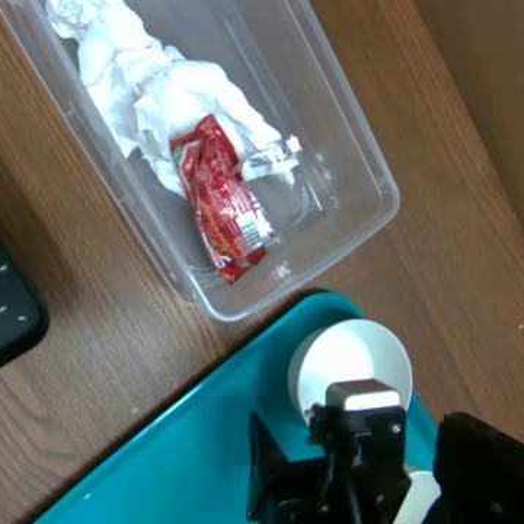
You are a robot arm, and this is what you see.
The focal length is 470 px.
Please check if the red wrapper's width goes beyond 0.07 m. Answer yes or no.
no
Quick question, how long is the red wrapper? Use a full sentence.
At its longest, the red wrapper measures roughly 0.125 m.
